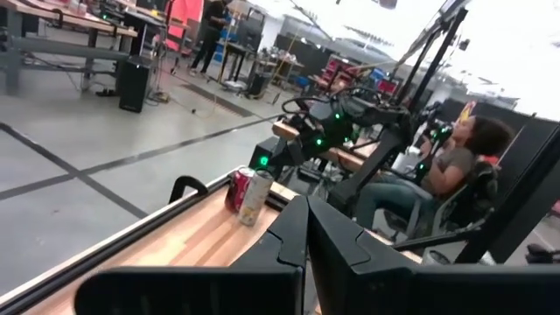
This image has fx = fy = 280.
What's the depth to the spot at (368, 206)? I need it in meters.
2.228 meters

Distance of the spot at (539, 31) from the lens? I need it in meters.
3.678 meters

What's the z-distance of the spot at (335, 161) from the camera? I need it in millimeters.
1871 millimeters

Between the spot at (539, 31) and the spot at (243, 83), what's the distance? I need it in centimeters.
472.3 centimeters

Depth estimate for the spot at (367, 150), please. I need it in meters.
2.002 meters

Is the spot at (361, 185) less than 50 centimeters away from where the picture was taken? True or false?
false

